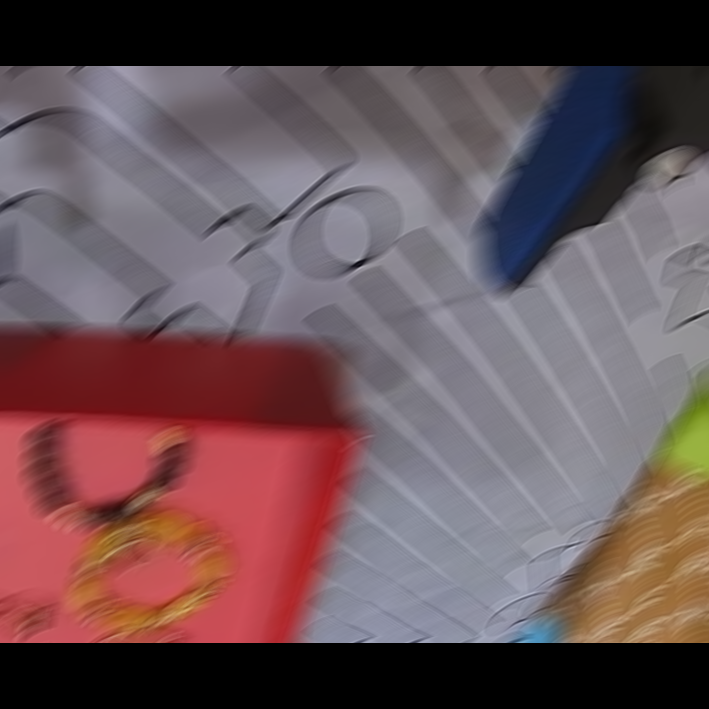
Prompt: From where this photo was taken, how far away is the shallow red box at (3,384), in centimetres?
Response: 13

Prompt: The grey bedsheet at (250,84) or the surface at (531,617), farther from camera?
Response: surface at (531,617)

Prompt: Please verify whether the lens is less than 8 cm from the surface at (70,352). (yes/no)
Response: No

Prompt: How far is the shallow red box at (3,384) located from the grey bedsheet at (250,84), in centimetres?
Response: 10

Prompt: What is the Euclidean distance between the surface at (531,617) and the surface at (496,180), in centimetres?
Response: 26

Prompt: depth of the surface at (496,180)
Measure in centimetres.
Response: 18

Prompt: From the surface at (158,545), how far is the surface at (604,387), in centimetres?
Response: 19

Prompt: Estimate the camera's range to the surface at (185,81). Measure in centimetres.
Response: 14

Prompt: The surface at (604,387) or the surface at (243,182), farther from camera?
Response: surface at (604,387)

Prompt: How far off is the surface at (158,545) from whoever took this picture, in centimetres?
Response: 22

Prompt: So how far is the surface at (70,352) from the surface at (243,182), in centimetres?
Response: 7

